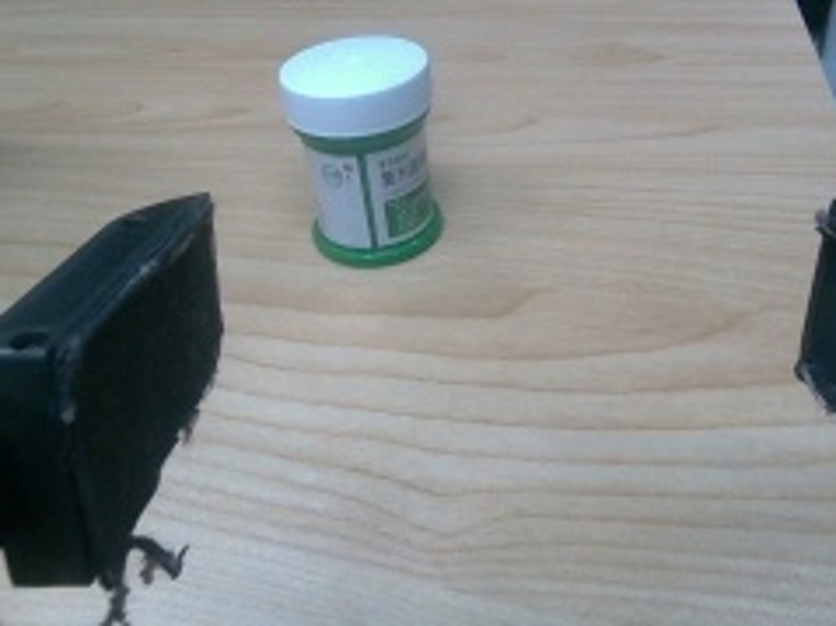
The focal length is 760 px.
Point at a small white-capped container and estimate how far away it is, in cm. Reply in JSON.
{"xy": [358, 78], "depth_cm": 19.5}
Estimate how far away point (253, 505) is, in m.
0.154
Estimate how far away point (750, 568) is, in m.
0.135
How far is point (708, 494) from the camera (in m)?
0.148
